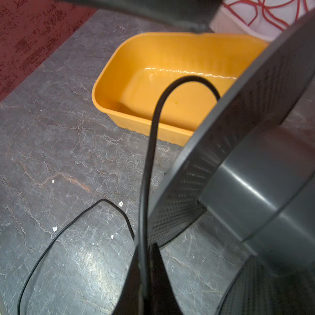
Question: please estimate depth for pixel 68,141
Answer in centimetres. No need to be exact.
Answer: 34 centimetres

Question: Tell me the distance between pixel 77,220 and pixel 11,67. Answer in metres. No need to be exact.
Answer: 0.50 metres

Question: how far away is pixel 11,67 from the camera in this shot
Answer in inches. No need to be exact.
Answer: 19 inches

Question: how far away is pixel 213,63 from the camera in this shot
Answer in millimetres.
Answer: 303 millimetres

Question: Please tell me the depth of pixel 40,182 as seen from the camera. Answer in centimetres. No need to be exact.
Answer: 32 centimetres

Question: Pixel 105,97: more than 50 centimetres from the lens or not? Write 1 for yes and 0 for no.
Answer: 0

